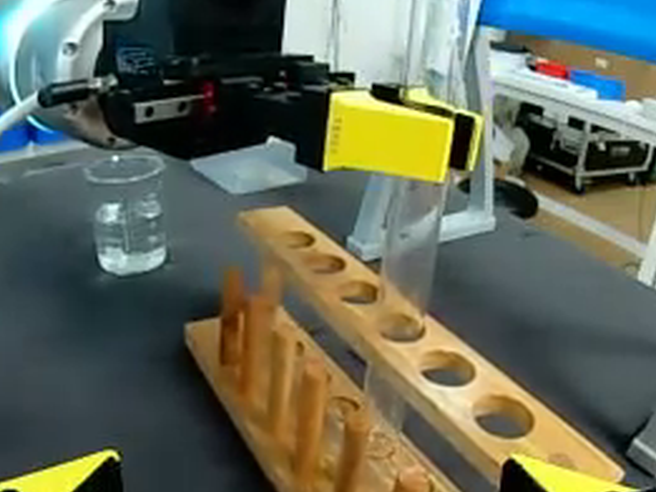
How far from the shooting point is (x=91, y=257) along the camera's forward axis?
0.428 meters

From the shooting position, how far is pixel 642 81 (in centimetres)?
288.0

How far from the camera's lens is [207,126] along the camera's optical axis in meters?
0.206

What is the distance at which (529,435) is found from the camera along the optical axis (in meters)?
0.157

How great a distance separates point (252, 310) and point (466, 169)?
124 mm

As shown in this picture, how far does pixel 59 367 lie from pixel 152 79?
200 millimetres

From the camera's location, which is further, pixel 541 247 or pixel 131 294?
pixel 541 247

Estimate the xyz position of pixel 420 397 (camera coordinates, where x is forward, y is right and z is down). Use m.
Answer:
(0.174, 0.032, 0.052)

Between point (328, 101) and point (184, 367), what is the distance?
0.205m

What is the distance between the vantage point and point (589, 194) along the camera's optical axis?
3129 millimetres

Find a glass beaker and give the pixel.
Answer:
[129,214]

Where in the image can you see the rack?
(380, 443)

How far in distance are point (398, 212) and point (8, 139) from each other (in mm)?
1683

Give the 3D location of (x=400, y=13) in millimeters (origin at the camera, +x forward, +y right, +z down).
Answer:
(2758, 410, -1304)

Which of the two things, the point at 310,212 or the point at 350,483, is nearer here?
the point at 350,483

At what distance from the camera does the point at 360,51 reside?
272.1cm

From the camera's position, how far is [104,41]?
238 mm

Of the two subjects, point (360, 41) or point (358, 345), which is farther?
point (360, 41)

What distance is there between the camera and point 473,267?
0.449m
